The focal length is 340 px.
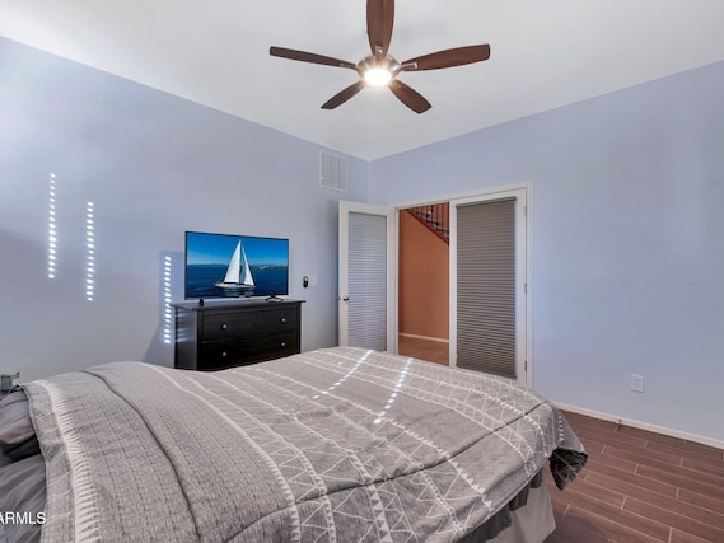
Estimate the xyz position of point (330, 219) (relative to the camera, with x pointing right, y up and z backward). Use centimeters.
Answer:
(-39, 64, -421)

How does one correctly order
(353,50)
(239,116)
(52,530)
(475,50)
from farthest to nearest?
(239,116)
(353,50)
(475,50)
(52,530)

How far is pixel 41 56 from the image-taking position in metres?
2.41

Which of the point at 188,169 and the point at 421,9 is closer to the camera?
the point at 421,9

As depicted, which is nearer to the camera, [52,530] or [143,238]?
[52,530]

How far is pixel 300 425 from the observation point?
1.05 metres

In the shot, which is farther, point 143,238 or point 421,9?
point 143,238

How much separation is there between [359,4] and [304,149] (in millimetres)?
2096

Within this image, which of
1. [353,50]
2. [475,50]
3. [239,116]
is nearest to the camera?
[475,50]

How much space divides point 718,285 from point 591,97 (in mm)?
1789

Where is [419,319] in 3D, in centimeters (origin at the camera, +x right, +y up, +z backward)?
(104, -88, -620)

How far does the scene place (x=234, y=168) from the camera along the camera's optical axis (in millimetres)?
3382

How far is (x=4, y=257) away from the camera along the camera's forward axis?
2269 millimetres

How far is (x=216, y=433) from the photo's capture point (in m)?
0.89

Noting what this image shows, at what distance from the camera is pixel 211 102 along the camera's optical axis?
3.13 m

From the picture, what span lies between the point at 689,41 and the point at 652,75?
40 cm

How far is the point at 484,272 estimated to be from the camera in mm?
3643

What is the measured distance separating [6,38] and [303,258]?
9.08ft

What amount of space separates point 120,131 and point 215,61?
0.98m

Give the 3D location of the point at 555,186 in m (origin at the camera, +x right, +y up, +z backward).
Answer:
(1.79, 0.79, -3.18)

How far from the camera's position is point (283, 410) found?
117 centimetres

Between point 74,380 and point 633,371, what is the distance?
360 cm

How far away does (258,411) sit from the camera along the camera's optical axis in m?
1.12
